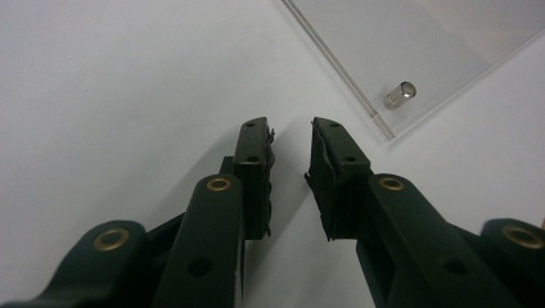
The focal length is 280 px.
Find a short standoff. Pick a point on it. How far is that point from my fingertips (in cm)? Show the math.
Where the fingertips would meet: pixel (284, 142), depth ≈ 10.8 cm
Short standoff: pixel (400, 95), depth ≈ 13.1 cm
Ahead = object depth - fingertip depth = 13.1 - 10.8 = 2.3 cm
Right of the fingertips ≈ 5.5 cm
Down from the fingertips ≈ -2.3 cm
Straight-line distance = √(ahead² + right² + down²) = √(2.3² + 5.5² + (-2.3)²) = 6.4 cm
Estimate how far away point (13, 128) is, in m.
0.101
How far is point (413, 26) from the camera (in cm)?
15.0
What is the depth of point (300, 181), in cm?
11.1
